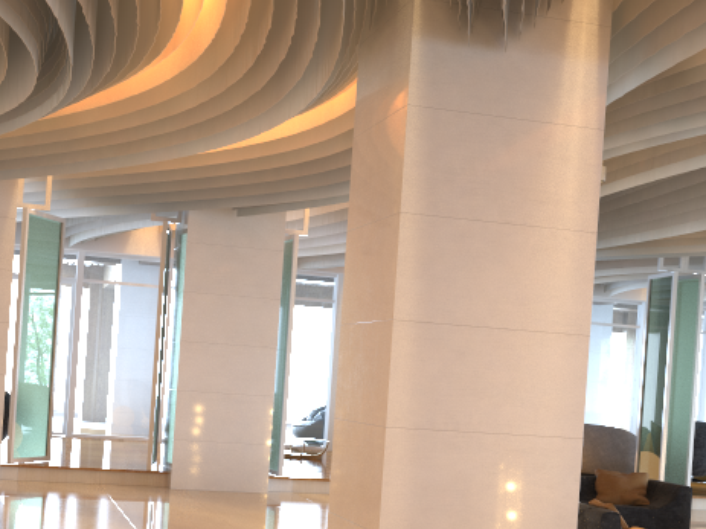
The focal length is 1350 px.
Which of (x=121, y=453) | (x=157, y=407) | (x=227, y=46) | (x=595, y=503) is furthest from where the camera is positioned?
(x=121, y=453)

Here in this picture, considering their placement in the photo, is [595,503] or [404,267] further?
[595,503]

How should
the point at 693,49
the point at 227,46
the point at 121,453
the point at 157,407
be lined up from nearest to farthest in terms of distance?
1. the point at 693,49
2. the point at 227,46
3. the point at 157,407
4. the point at 121,453

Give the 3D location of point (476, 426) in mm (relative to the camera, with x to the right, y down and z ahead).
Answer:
(730, 955, 7932)

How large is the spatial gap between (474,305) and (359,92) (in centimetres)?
191

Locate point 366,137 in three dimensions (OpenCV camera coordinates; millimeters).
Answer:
(90, -806, 8815)

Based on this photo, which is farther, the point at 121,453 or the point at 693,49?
the point at 121,453

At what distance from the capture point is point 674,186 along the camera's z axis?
14854mm

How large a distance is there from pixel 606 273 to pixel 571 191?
1396 cm

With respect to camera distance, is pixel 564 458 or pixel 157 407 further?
pixel 157 407

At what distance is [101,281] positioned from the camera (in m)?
24.4

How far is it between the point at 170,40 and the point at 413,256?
10.7 ft

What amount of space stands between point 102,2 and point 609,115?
4.05 m

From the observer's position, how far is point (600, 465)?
21475 millimetres

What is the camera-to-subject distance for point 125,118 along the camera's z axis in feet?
42.8

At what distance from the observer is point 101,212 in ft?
60.2

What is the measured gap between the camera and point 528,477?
26.2 ft

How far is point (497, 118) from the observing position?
8.10m

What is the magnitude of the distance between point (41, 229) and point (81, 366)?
23.8ft

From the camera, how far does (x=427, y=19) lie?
803 cm

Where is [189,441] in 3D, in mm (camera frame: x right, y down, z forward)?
(-2065, 2239, 17042)

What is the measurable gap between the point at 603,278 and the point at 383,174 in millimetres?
15474

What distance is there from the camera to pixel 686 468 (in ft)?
62.7
